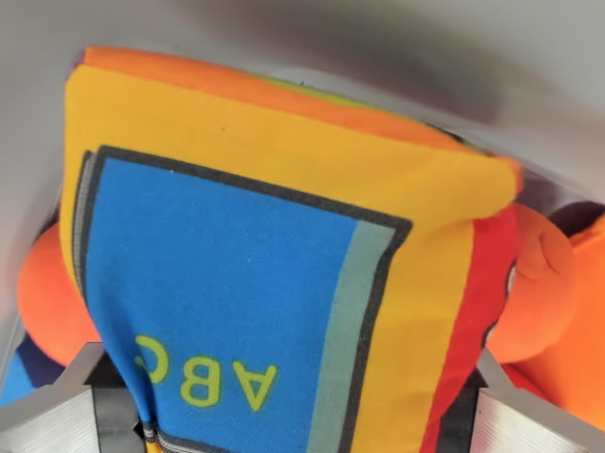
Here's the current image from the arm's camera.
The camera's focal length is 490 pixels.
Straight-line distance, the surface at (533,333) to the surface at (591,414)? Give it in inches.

2.2 in

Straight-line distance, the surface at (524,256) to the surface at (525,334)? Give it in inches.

1.1 in

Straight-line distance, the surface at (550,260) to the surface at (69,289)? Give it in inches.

6.3 in

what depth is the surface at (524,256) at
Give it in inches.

6.3 in

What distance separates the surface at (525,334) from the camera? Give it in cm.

16.7 cm

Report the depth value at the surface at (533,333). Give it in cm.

16.7 cm

